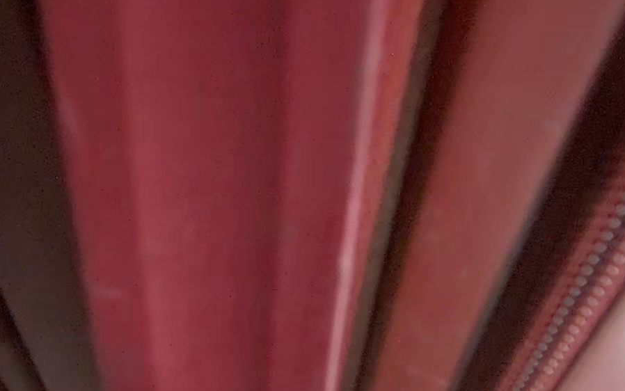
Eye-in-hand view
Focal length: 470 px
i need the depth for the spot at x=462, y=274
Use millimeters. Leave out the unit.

74

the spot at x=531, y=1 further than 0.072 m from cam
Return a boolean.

false

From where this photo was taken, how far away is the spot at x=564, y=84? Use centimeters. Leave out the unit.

6.0

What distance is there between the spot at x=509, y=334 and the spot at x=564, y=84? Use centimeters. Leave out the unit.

4.1

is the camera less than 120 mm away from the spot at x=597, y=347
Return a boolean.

true

